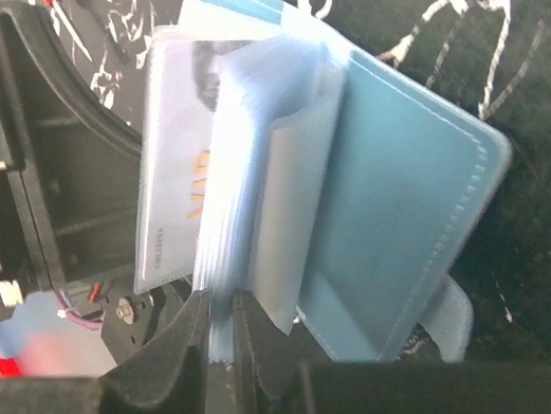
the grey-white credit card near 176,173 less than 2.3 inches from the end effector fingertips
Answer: yes
